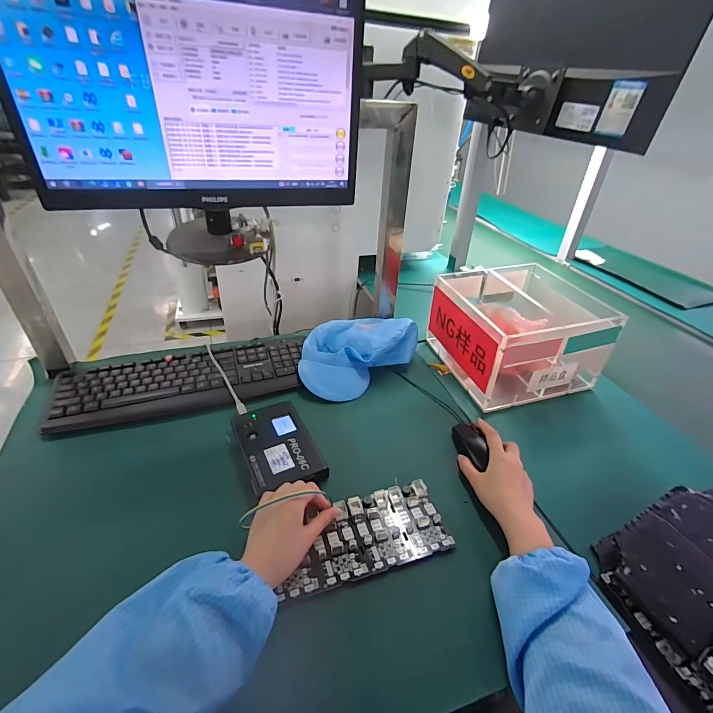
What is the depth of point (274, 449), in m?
0.552
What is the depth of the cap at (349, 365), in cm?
74.1
